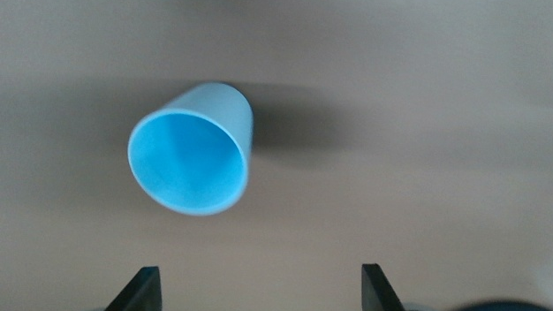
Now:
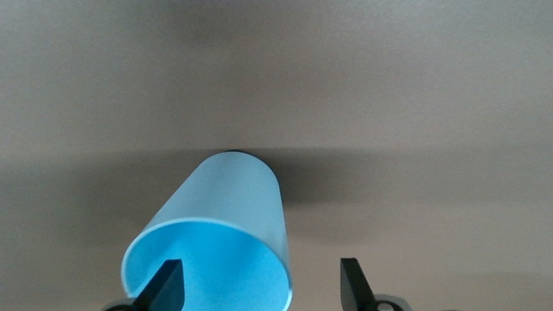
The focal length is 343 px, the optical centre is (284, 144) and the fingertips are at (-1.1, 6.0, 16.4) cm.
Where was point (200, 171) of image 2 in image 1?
[190, 91]
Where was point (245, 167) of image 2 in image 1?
[226, 92]
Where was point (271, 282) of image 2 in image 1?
[233, 169]
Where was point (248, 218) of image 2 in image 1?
[224, 119]
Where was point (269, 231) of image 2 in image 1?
[238, 131]
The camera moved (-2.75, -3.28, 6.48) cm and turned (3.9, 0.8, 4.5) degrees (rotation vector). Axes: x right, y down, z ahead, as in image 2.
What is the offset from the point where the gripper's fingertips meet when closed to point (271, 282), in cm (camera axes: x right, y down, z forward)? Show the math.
Same point in image 1: (233, 169)
Lens distortion: small
Without the rotation = (233, 169) rotated by (-3.9, -0.8, -4.5) degrees = (231, 197)
Disparity in y = 197 - 282 = -85 px
Pixels from centre = 197 - 144 = 53 px
Depth = (focal length · move down - pixels from centre · move ahead) / disparity = (343 · (-3.28) - 53 · 6.48) / (-85) = (-1125.04 - 343.44) / (-85) = -1468.48 / (-85) = 17.3 cm
Right of the camera = (x - centre x) · depth / focal length = (271 - 284) · 17.3 / 343 = -0.7 cm
Down from the camera = (y - centre y) · depth / focal length = (282 - 144) · 17.3 / 343 = 7.0 cm
Offset = (right, down, depth) - fingertips = (-0.7, 7.0, 17.3) - (-1.1, 6.0, 16.4) = (0.4, 1.0, 0.9) cm
Between the fingers? maybe
